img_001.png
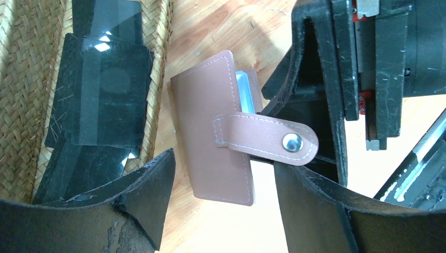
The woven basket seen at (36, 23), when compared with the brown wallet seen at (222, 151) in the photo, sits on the left.
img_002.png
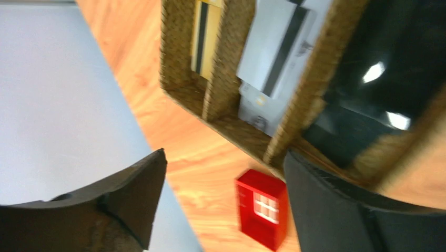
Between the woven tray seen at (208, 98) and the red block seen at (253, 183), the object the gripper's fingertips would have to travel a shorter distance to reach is the woven tray.
